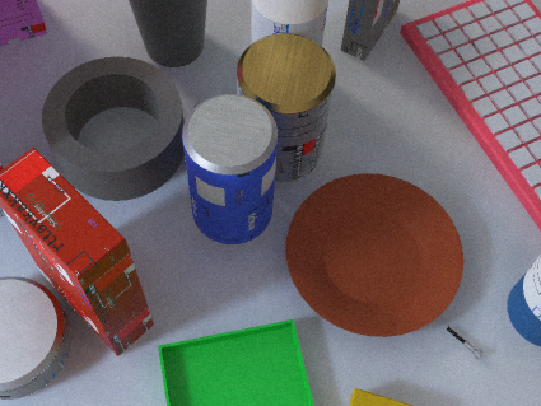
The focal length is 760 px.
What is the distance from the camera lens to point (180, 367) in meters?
0.567

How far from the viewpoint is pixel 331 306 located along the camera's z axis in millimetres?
582

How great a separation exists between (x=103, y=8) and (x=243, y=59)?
0.227 m

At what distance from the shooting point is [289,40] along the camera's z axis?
0.577 m

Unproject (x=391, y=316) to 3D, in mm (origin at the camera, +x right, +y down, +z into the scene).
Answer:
(92, 86, 581)

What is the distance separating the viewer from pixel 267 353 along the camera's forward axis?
0.574 meters

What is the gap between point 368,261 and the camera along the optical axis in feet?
2.001

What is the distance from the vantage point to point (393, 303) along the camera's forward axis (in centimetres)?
59.2

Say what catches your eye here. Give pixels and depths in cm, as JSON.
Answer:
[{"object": "plate", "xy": [374, 255], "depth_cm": 61.3}]

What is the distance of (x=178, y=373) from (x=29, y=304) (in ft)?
0.391

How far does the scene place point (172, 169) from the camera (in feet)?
2.094

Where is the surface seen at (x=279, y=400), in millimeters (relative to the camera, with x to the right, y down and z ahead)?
(7, 144, 558)

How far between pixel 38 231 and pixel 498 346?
13.87 inches

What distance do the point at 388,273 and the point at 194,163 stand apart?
189mm

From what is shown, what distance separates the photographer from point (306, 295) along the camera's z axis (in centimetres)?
58.1

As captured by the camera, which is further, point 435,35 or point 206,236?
point 435,35
